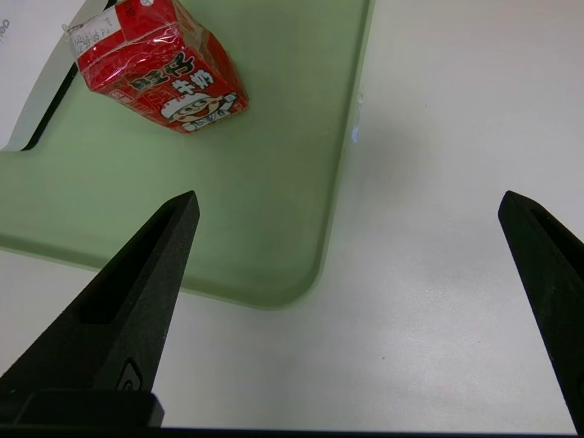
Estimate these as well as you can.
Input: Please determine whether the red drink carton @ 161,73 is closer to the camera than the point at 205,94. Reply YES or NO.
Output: YES
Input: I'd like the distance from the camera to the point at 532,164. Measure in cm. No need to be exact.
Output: 22 cm from the camera.
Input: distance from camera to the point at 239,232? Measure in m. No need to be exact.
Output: That's 0.25 m.
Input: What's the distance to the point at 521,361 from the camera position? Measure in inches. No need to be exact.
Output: It's about 9 in away.
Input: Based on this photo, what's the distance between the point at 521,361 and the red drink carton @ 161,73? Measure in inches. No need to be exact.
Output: Straight line: 10 in.
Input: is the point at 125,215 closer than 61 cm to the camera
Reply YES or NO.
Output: YES
